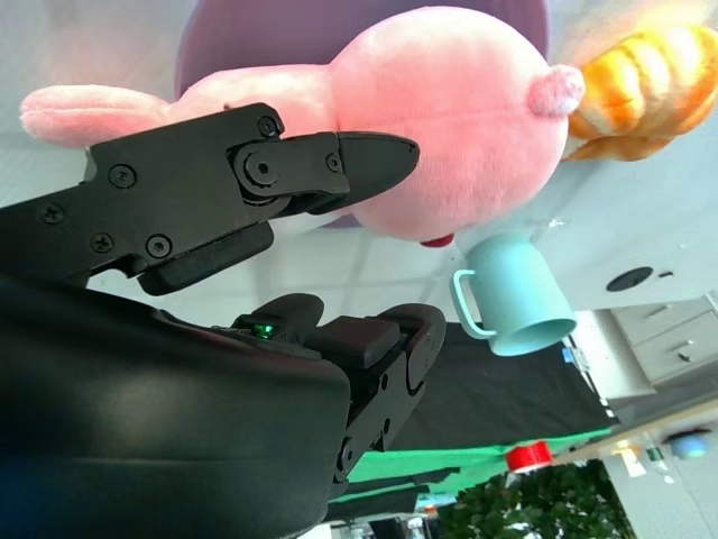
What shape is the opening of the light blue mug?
Round
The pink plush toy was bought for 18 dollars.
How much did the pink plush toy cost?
The pink plush toy cost 18 dollars.
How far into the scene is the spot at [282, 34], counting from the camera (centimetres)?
21.8 cm
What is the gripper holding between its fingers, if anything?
Nothing
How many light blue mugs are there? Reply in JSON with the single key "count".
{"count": 1}
